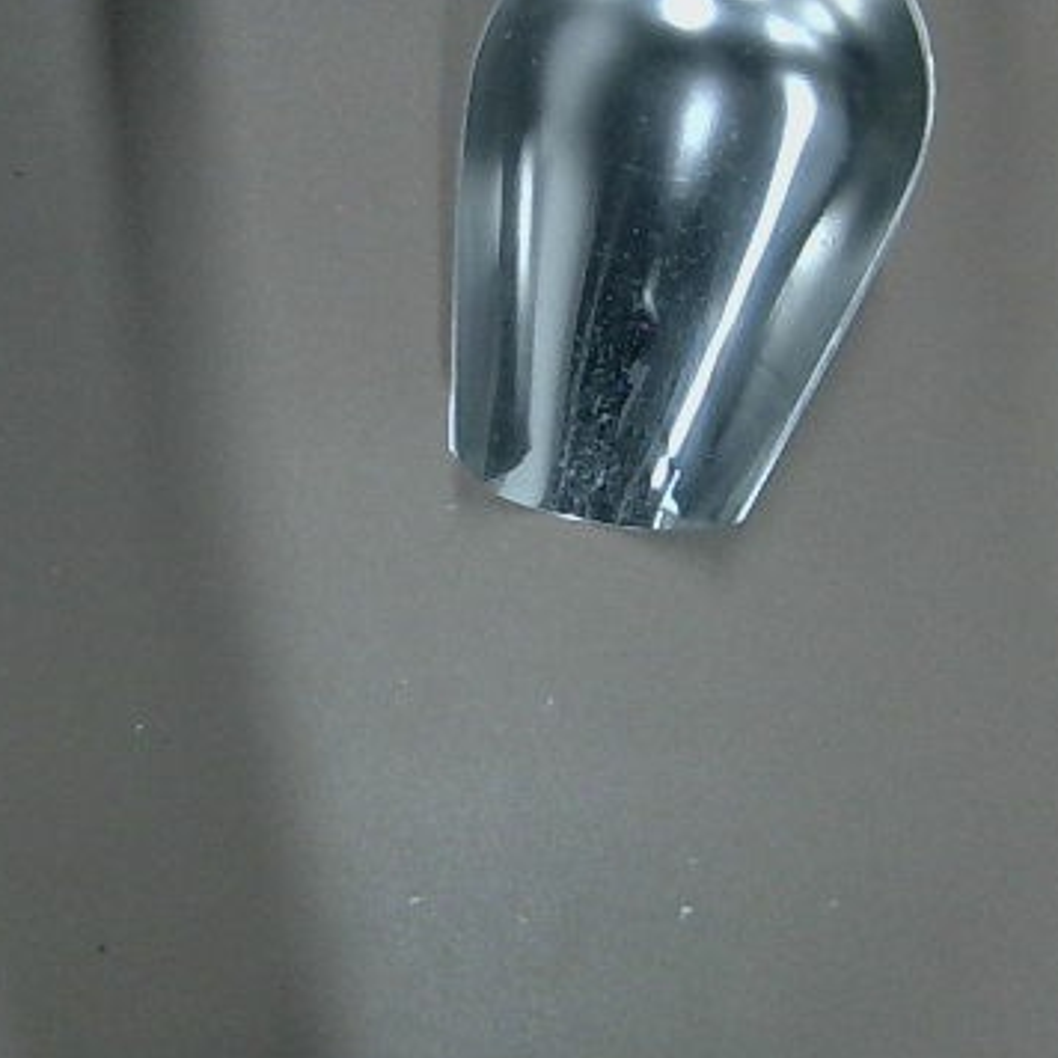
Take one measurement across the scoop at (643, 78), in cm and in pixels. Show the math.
Physical span ≈ 9.6 cm
Opposite edges: (477, 51), (928, 126)
Apparent span = √((928 − 477)² + (126 − 51)²) = 457 px
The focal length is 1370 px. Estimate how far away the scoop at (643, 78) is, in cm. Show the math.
Distance from the camera = focal length × physical span ÷ apparent span = 1370 × 9.6 ÷ 457 = 28.8 cm
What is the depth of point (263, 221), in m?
0.328
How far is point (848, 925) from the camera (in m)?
0.341
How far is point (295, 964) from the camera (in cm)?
34.4
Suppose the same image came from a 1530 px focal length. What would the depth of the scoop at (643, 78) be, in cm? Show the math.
Distance from the camera = focal length × physical span ÷ apparent span = 1530 × 9.6 ÷ 457 = 32.1 cm
